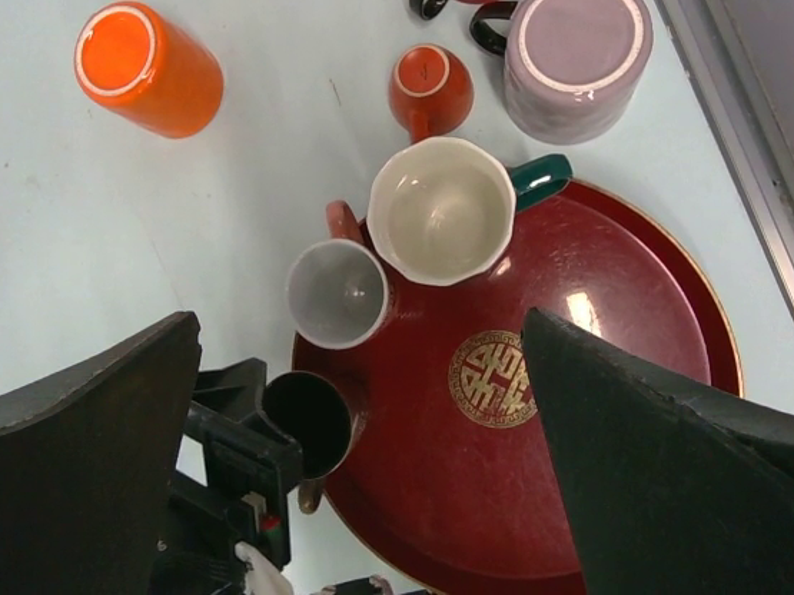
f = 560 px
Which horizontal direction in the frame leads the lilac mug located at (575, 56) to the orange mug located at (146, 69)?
left
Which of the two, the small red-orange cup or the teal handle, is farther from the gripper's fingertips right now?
the small red-orange cup
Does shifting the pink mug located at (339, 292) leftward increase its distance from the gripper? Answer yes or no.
yes
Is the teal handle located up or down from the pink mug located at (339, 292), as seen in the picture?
up
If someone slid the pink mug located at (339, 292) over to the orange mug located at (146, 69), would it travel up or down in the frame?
up
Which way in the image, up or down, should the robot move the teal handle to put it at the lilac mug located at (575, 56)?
up
